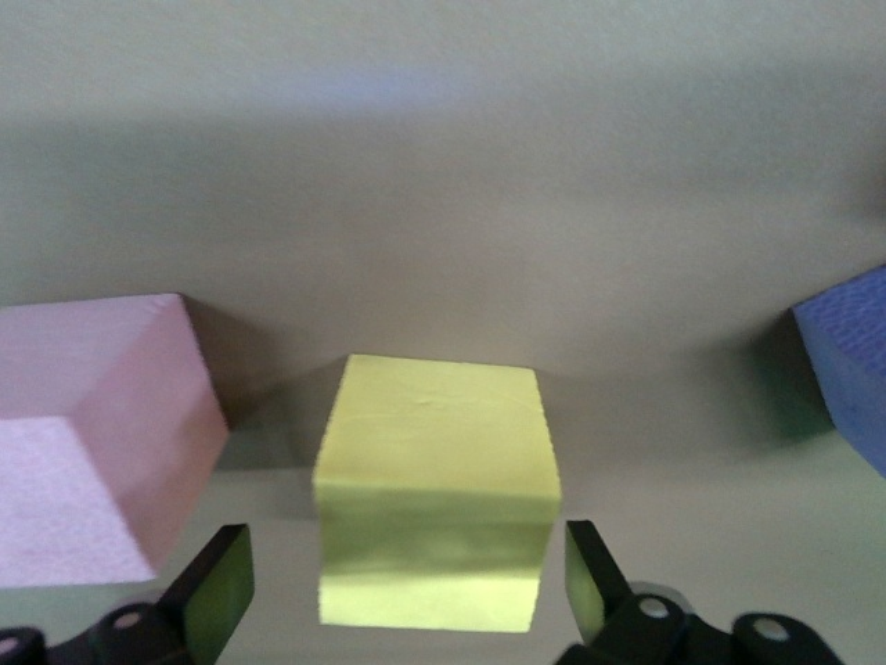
Q: Measured side to side, is the yellow block at x=432, y=478 larger than 0.14 metres?
A: Nope
Q: Find the distance between the purple cube at x=852, y=360 and the camera. Measure in m.
A: 0.148 metres
Q: Give me the direct distance from the yellow block at x=432, y=478 to the pink block at x=97, y=430. Measure in m.
A: 0.082 metres
